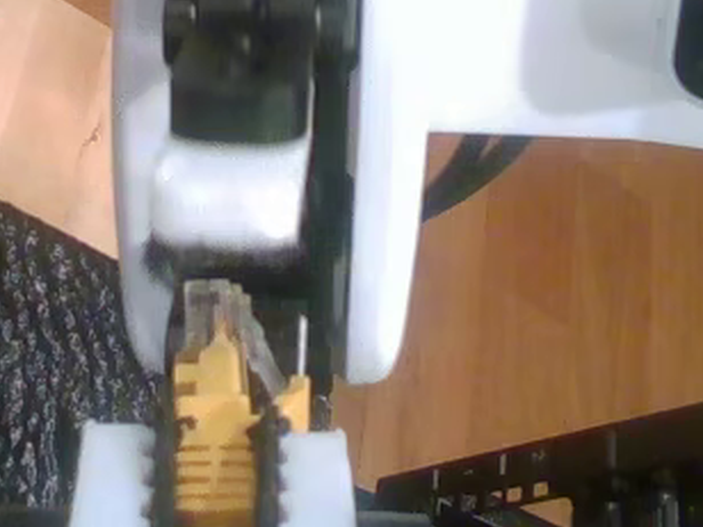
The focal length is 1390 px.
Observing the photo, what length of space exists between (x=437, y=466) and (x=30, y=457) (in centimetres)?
25.3

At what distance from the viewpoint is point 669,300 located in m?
2.46

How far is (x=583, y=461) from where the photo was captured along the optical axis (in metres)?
0.64

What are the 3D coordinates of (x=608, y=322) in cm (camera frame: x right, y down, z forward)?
(41.3, 9.4, 231.9)

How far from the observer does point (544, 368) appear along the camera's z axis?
7.133ft

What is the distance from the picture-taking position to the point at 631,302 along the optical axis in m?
2.38

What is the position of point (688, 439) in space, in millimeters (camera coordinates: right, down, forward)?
(136, 71, 591)

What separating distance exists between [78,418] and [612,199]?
6.362 ft

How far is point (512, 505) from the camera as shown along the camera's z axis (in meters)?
0.69

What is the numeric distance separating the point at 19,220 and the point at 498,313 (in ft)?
5.26

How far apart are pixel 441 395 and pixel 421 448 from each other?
92mm

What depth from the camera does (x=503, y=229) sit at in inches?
86.48

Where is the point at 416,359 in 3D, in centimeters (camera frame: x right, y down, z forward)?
(9.0, 13.4, 198.5)

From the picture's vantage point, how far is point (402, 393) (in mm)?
1950

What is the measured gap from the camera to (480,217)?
7.098ft

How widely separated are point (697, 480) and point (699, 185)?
210.5 centimetres

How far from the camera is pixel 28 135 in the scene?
706 mm
